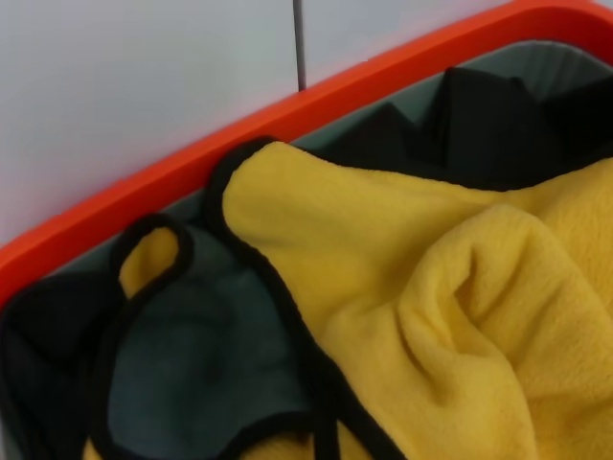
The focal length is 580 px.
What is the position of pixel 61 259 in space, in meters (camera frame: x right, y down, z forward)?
(-0.107, 0.012, 0.265)

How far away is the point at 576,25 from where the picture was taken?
1.008ft

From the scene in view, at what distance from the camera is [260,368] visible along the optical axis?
23.9cm

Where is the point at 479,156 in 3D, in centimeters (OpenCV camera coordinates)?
(9.1, -3.9, 29.8)

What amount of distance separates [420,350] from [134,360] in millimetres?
119

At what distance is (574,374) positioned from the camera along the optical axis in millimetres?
214

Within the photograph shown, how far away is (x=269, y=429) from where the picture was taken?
0.705ft

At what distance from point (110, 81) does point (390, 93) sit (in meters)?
0.142

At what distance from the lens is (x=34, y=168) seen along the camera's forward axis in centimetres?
23.8

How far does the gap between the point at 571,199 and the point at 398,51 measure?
0.356 feet

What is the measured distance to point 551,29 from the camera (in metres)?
0.313

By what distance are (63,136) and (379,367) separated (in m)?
0.153

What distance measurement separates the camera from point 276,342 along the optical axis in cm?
24.5

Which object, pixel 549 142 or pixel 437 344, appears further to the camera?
pixel 549 142

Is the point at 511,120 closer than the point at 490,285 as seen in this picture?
No

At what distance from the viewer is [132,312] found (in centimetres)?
25.0

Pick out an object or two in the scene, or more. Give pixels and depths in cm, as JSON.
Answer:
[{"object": "towel", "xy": [383, 260], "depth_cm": 26.0}]
